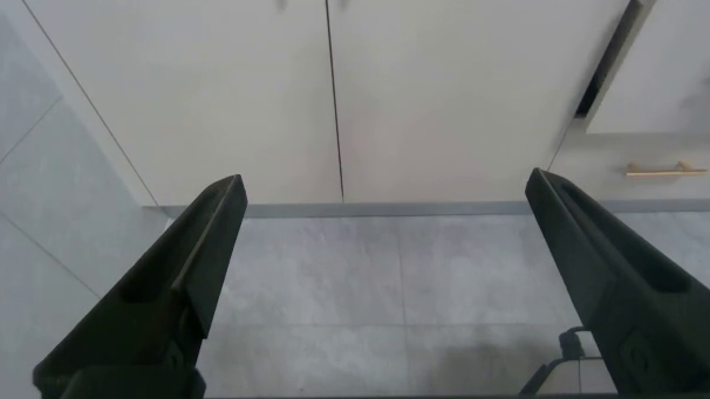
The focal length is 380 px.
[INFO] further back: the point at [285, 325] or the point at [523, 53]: point at [285, 325]
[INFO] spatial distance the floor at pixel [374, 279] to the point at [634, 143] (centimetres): 60.2
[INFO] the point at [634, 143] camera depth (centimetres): 72.7
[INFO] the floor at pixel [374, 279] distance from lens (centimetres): 88.6
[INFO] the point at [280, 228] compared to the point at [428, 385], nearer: point at [428, 385]
